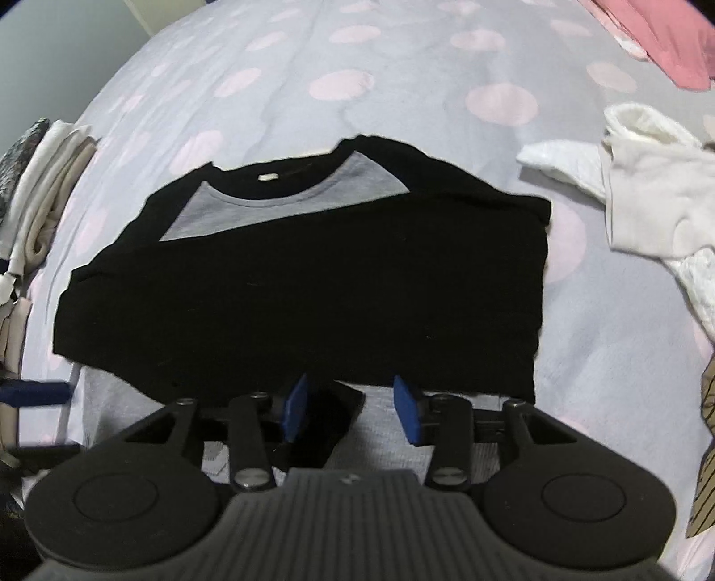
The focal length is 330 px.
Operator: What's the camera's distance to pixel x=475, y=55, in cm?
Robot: Somewhere near 28.5 centimetres.
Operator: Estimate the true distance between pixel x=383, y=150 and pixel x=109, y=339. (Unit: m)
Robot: Approximately 0.285 metres.
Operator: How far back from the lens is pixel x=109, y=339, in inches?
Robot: That's 9.6 inches.
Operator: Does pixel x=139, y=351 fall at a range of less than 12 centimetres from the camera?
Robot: No
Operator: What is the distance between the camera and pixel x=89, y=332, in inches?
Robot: About 9.9 inches.
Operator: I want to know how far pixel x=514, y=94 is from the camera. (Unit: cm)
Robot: Roughly 24.7 centimetres from the viewpoint.
